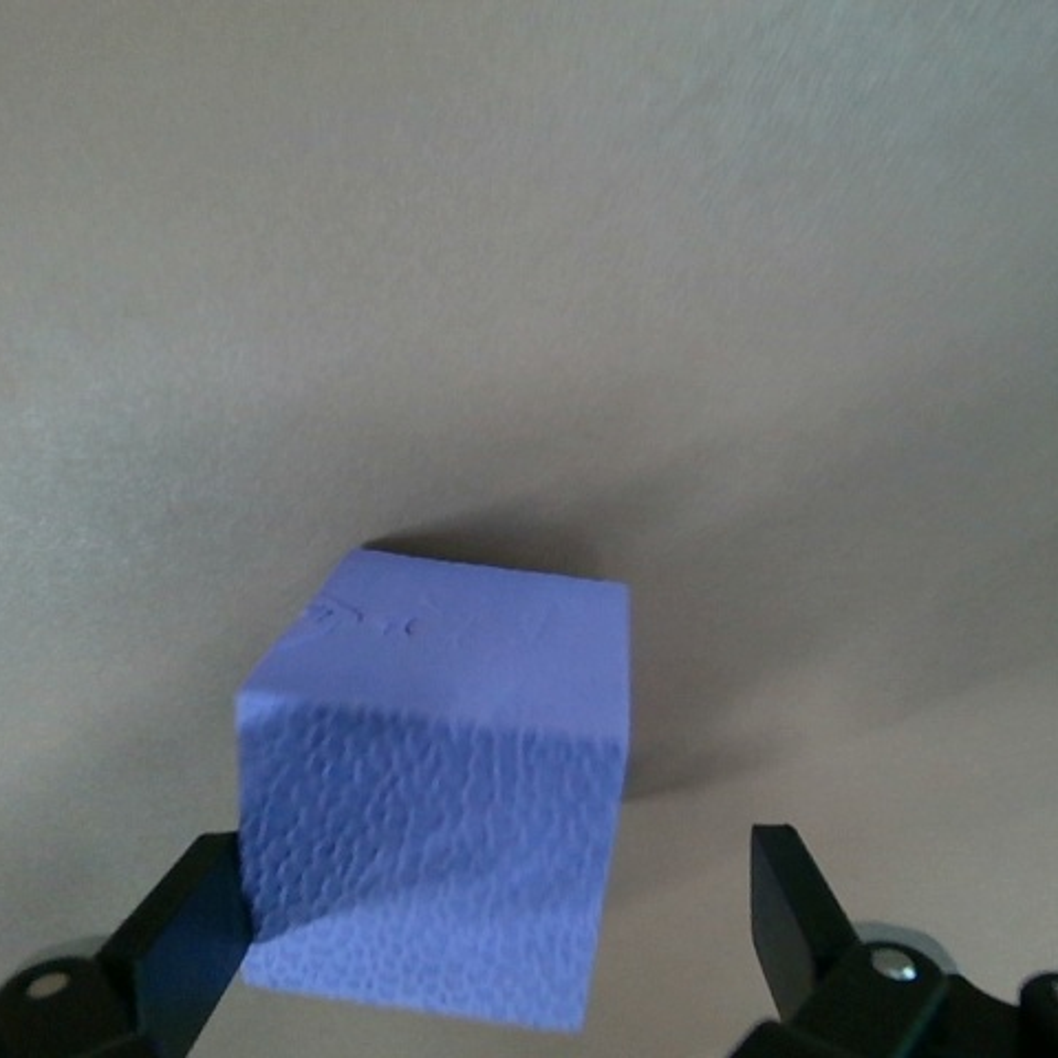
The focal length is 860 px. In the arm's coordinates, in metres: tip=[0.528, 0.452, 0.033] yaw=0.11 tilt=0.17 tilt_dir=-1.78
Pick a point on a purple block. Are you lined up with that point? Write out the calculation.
Purple block: at (435, 717)
Going straight down, the gripper lands at: (500, 842)
Gap right in the picture: about -0.006 m
Gap up in the picture: about 0.041 m
Picture right, in the arm's axes = (cos(yaw), sin(yaw)) = (cos(0.11), sin(0.11)) = (0.994, 0.110)
Picture up, in the arm's axes = (-sin(yaw), cos(yaw)) = (-0.110, 0.994)
Move = gap right * picture right + gap up * picture up = -0.006 * (0.994, 0.110) + 0.041 * (-0.110, 0.994) = (-0.010, 0.040) m
Target = tip + move = (0.528, 0.452) + (-0.010, 0.040) = (0.518, 0.492) m
Distance to move = sqrt((-0.010)^2 + 0.040^2) = 0.041 m
Lined up (within 0.02 m)? 0.041 >= 0.02, so no
